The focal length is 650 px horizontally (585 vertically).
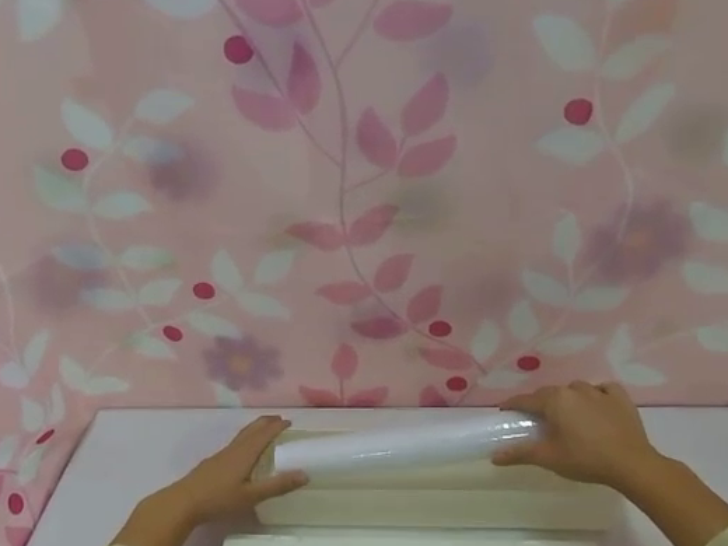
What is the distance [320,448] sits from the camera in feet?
2.073

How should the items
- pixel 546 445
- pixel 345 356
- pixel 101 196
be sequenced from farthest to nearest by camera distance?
pixel 345 356, pixel 101 196, pixel 546 445

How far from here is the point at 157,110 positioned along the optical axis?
0.570 m

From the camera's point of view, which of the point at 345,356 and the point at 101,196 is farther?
the point at 345,356

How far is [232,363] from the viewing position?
0.755 meters

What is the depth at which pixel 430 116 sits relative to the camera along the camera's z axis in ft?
1.882

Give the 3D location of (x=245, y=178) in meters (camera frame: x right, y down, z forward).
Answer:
(-0.113, -0.098, 0.612)

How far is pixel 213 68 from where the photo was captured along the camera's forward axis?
0.543m

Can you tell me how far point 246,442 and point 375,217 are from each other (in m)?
0.278

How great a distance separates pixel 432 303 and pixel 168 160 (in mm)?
311

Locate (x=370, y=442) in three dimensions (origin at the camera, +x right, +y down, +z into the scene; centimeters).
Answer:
(0.6, 18.4, 63.9)

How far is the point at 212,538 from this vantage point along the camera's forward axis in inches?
25.63

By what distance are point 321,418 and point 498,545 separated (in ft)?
0.724

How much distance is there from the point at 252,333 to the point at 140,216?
0.628ft

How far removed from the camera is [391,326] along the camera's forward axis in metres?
0.717

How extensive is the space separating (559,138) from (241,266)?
32.8 cm

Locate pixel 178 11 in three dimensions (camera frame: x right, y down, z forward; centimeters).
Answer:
(-14.7, -22.8, 51.2)

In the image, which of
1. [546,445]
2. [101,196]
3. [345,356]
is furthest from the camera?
[345,356]

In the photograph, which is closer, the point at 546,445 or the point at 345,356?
the point at 546,445

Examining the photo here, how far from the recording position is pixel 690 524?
46.4cm

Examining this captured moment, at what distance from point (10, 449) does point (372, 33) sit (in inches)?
21.60

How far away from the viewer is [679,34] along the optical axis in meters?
0.535
